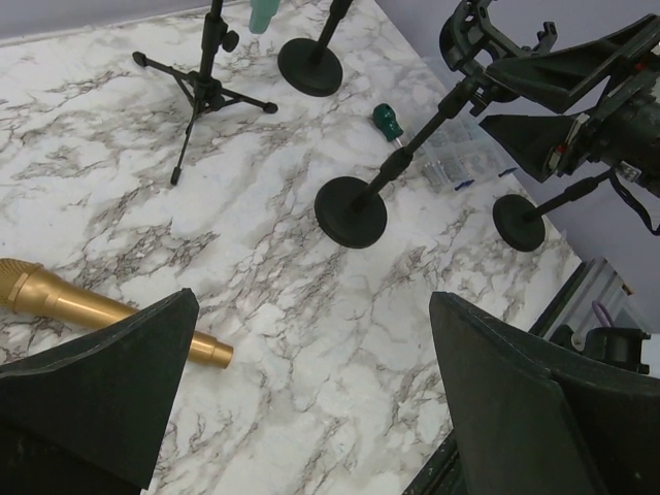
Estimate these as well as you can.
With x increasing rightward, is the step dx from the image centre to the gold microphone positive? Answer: no
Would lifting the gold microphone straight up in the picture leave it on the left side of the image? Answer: yes
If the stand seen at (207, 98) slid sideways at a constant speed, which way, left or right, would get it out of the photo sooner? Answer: left
